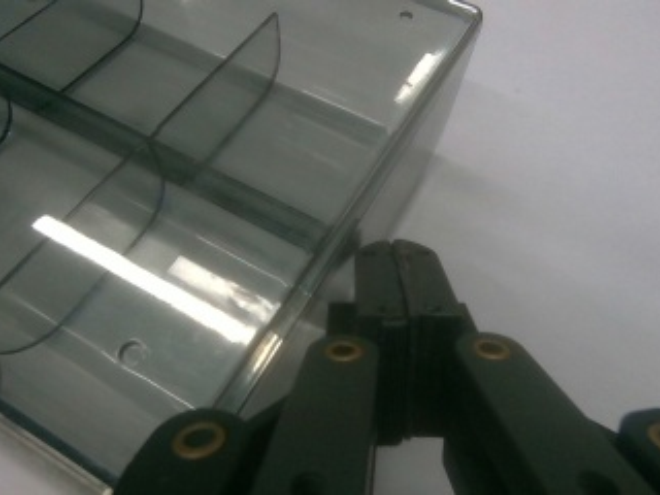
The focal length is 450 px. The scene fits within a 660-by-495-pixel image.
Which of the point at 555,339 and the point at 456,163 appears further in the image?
the point at 456,163

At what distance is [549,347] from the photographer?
0.12m

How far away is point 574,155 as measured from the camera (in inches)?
6.14

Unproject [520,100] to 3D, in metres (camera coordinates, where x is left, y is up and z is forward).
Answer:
(-0.074, 0.057, 0.168)

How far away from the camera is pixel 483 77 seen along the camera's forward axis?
174 millimetres

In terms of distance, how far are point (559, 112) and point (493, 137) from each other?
3.1cm

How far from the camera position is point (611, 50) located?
0.602 feet

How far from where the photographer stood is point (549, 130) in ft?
0.53

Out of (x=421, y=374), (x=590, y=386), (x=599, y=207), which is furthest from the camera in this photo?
(x=599, y=207)

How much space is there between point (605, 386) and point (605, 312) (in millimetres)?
22

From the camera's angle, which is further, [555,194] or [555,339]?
[555,194]

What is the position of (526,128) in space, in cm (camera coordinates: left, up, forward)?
(-7.3, 4.4, 16.1)

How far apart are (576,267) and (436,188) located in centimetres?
5.0

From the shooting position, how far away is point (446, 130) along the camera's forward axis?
0.16 metres

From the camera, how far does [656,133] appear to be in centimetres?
16.3

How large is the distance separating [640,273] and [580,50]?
10.3 cm

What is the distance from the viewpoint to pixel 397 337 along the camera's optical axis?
8.0cm

